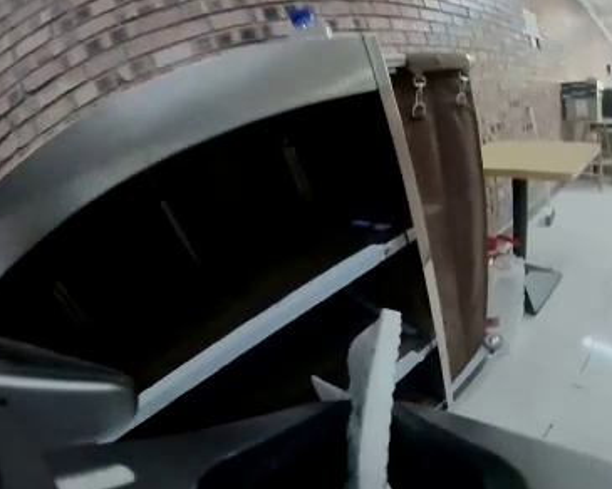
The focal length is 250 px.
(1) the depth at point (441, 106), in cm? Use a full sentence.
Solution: Along the camera's viewing axis, point (441, 106) is 38.0 centimetres out.
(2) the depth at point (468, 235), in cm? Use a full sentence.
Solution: Along the camera's viewing axis, point (468, 235) is 48.6 centimetres out.
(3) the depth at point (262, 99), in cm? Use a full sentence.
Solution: Along the camera's viewing axis, point (262, 99) is 27.2 centimetres out.
